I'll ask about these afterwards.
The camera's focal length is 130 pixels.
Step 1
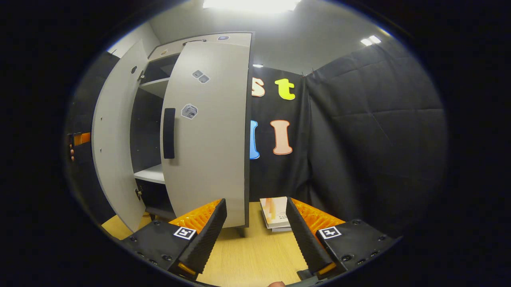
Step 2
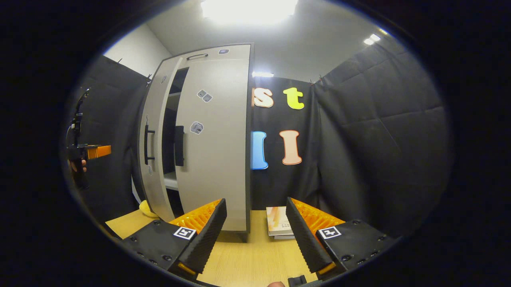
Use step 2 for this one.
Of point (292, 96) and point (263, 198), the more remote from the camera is point (292, 96).
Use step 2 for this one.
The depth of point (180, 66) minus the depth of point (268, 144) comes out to -20.2 in.
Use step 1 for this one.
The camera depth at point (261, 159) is 35.0 in.
